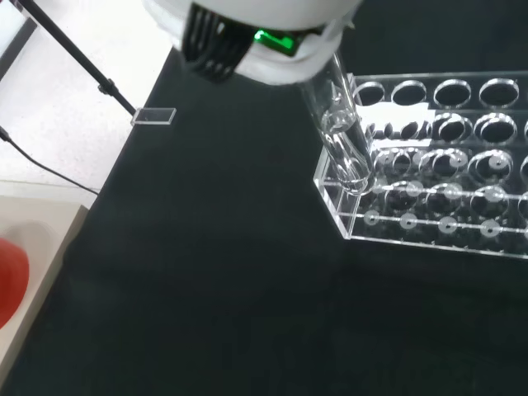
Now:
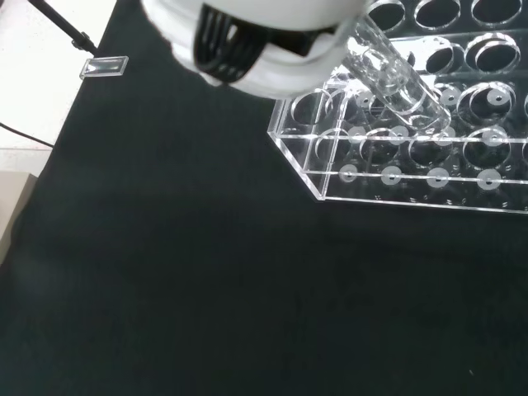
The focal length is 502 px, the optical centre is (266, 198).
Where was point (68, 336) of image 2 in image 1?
[116, 348]
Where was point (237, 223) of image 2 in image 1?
[272, 256]
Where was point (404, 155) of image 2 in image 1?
[419, 205]
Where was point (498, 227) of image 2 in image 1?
[498, 268]
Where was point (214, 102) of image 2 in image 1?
[253, 151]
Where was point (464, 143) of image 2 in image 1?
[471, 197]
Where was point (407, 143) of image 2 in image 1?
[424, 195]
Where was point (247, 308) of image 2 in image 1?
[281, 329]
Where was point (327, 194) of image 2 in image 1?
[353, 233]
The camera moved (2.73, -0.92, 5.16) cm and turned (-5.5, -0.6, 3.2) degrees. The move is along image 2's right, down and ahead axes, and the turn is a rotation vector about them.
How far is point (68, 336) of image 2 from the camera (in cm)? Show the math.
Same point in image 1: (116, 348)
Lens distortion: small
With the camera's turn undone = (116, 348) rotated by (5.5, 0.6, -3.2) degrees = (132, 304)
Disparity in x = 132 − 68 = 64 px
Pixels from centre = 132 − 266 = -134 px
Depth = (focal length × move right − pixels from centre × move ahead) ÷ disparity = (502 × 2.73 − (-134) × 5.16) ÷ 64 = (1370.46 − (-691.44)) ÷ 64 = 2061.9 ÷ 64 = 32.2 cm
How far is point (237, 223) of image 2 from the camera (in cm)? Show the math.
Same point in image 1: (272, 256)
Lens distortion: small
With the camera's turn undone = (272, 256) rotated by (5.5, 0.6, -3.2) degrees = (279, 207)
Disparity in x = 279 − 237 = 42 px
Pixels from centre = 279 − 266 = 13 px
Depth = (focal length × move right − pixels from centre × move ahead) ÷ disparity = (502 × 2.73 − 13 × 5.16) ÷ 42 = (1370.46 − 67.08) ÷ 42 = 1303.38 ÷ 42 = 31.0 cm
